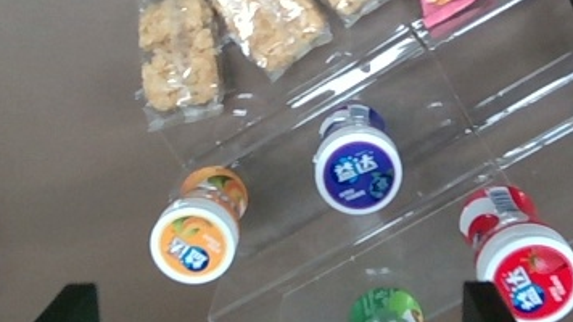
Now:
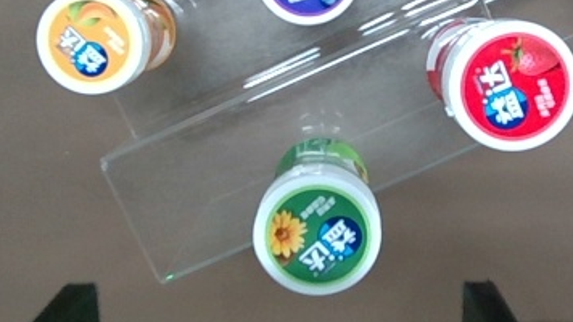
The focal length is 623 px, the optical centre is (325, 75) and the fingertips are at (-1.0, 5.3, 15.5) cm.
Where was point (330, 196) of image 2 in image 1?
out of view
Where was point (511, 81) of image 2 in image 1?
[530, 279]
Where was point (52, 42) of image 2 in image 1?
[163, 249]
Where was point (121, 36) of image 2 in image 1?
[217, 240]
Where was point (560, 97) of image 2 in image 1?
[569, 286]
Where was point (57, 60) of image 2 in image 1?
[167, 262]
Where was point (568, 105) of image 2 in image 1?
out of view
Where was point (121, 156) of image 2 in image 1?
[223, 315]
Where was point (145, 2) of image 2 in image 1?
[222, 184]
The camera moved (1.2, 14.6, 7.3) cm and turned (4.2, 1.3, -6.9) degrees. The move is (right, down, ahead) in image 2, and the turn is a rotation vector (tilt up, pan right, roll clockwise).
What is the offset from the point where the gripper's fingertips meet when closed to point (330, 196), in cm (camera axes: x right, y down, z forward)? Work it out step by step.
Same point in image 1: out of view, so can't triangulate
Depth ≈ 26.4 cm
Right of the camera = (x - centre x) · depth / focal length = (330 - 325) · 26.4 / 623 = 0.2 cm
Down from the camera = (y - centre y) · depth / focal length = (196 - 75) · 26.4 / 623 = 5.1 cm
Offset = (right, down, depth) - fingertips = (0.2, 5.1, 26.4) - (-1.0, 5.3, 15.5) = (1.2, -0.2, 10.9) cm
Between the fingers? no
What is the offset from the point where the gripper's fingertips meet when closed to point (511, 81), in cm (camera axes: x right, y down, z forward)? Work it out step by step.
Same point in image 1: (530, 279)
Lens distortion: small
Without the rotation = (530, 279) rotated by (-4.2, -1.3, 6.9) degrees = (491, 352)
Parallax in y = 352 - 81 = 271 px
Pixels from centre = 352 - 75 = 277 px
Depth = (focal length · move down - pixels from centre · move ahead) / parallax = (623 · 14.6 - 277 · 7.3) / 271 = (9095.8 - 2022.1) / 271 = 7073.7 / 271 = 26.1 cm
Right of the camera = (x - centre x) · depth / focal length = (511 - 325) · 26.1 / 623 = 7.8 cm
Down from the camera = (y - centre y) · depth / focal length = (81 - 75) · 26.1 / 623 = 0.3 cm
Offset = (right, down, depth) - fingertips = (7.8, 0.3, 26.1) - (-1.0, 5.3, 15.5) = (8.8, -5.0, 10.6) cm
Between the fingers? no
